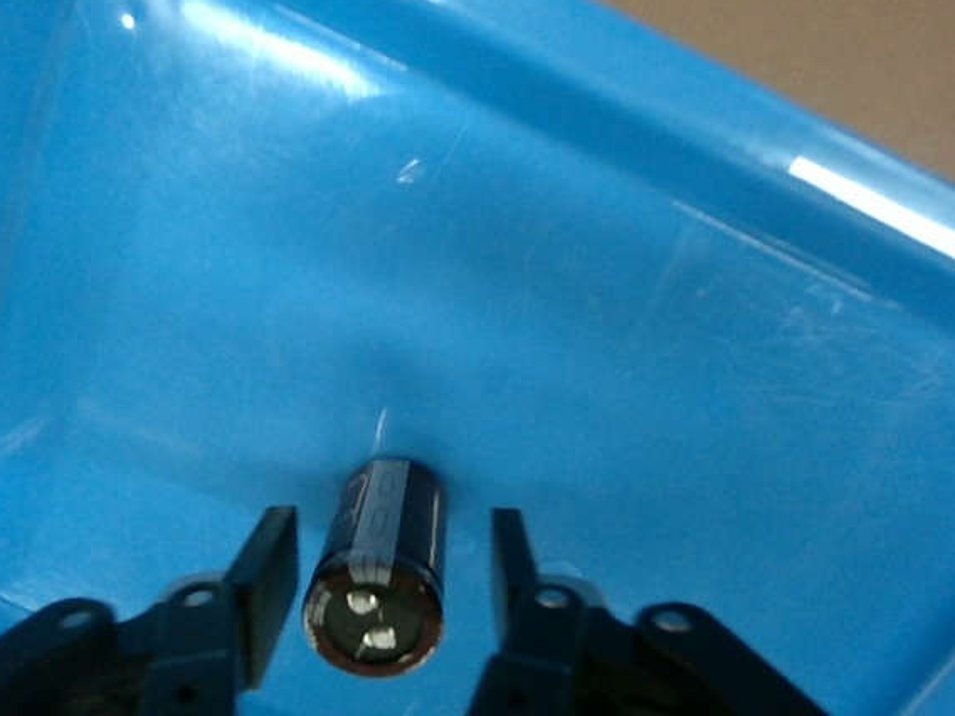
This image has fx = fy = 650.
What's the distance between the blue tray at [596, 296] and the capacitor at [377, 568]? Around 0.084 m.
